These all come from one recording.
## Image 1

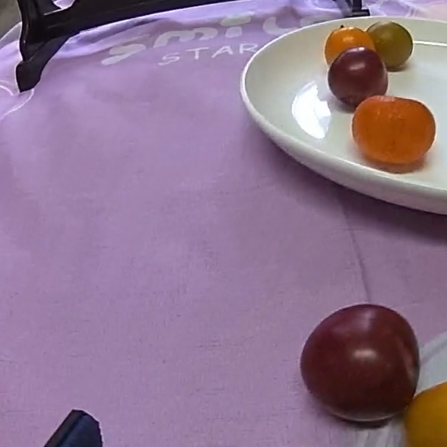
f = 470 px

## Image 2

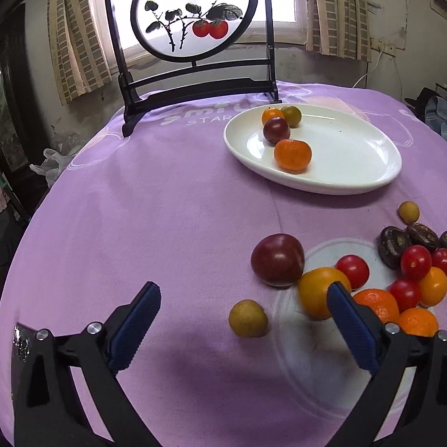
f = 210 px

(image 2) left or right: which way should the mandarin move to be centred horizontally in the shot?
left

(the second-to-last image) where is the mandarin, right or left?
right

